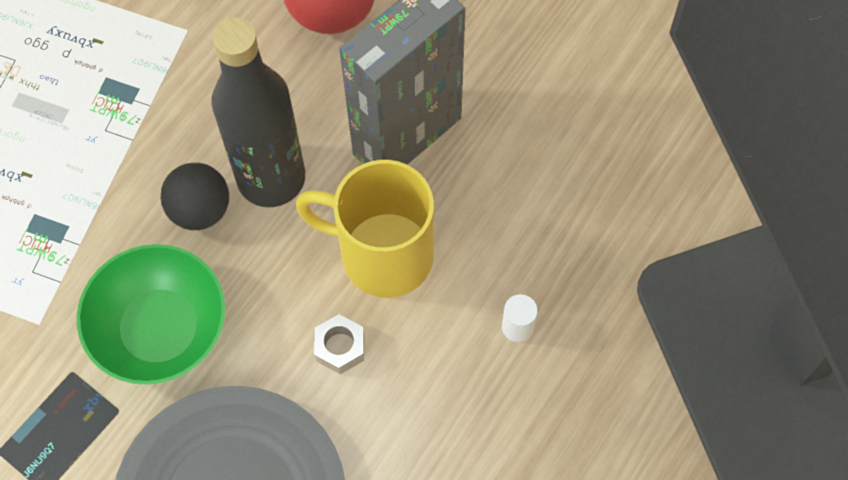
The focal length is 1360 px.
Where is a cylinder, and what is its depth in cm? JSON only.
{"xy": [519, 318], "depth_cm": 107.5}
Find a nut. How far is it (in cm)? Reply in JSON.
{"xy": [334, 329], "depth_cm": 110.2}
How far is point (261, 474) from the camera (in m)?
1.067
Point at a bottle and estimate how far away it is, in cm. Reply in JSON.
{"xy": [255, 119], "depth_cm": 102.1}
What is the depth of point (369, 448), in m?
1.078
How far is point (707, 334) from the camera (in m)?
1.102
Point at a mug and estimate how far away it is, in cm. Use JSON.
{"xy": [380, 221], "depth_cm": 114.8}
